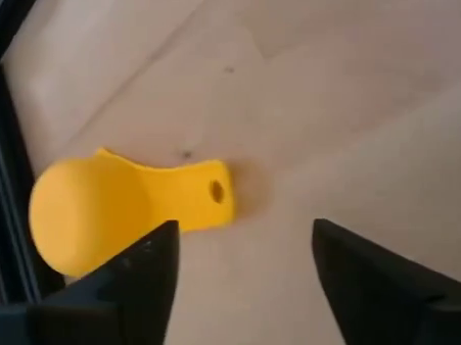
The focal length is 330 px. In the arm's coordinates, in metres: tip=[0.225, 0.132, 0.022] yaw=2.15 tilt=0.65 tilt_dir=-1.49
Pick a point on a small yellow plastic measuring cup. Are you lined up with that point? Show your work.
Small yellow plastic measuring cup: at (105, 198)
Spot straight below the gripper: (282, 223)
Offset right in the image: about -0.080 m
Offset up in the image: about 0.008 m
Image right, in the arm's axes = (cos(yaw), sin(yaw)) = (cos(2.15), sin(2.15)) = (-0.547, 0.837)
Image up, in the arm's axes = (-sin(yaw), cos(yaw)) = (-0.837, -0.547)
Move = offset right * image right + offset up * image up = -0.080 * (-0.547, 0.837) + 0.008 * (-0.837, -0.547) = (0.037, -0.071) m
Goal = tip + move = (0.225, 0.132) + (0.037, -0.071) = (0.262, 0.061) m
Distance to move = sqrt(0.037^2 + (-0.071)^2) = 0.080 m
Lined up (within 0.02 m)? 0.080 >= 0.02, so no
